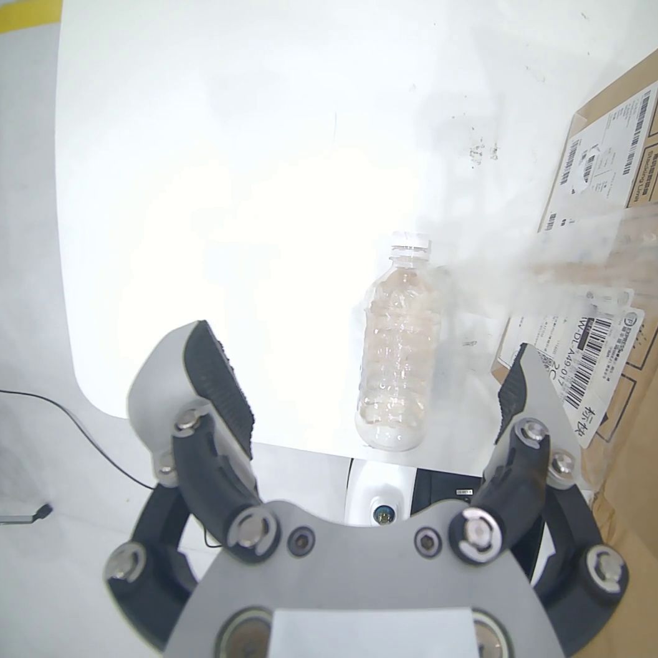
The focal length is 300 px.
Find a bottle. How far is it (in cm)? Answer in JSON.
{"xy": [404, 314], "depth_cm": 22.3}
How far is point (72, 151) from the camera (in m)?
0.265
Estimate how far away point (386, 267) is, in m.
0.274
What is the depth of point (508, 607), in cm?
4.9
